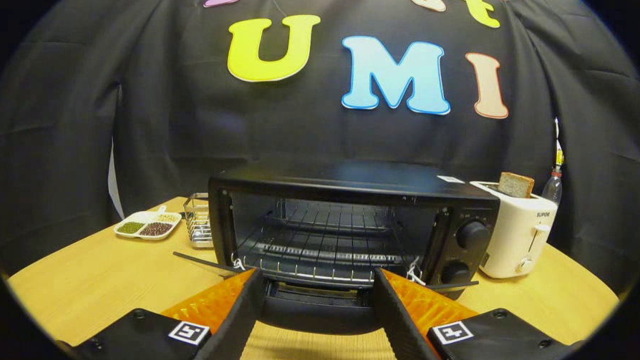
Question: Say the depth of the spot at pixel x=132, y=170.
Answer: 706 millimeters

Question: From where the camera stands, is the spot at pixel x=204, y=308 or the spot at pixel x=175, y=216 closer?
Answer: The spot at pixel x=204, y=308

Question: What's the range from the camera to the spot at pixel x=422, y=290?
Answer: 106 millimeters

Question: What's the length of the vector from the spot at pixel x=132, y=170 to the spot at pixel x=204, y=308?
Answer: 931 millimeters

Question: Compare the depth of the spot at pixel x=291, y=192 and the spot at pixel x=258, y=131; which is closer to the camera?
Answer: The spot at pixel x=291, y=192

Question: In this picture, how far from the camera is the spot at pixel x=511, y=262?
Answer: 269 millimeters

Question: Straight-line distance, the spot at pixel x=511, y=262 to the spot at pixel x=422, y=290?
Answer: 322 millimeters

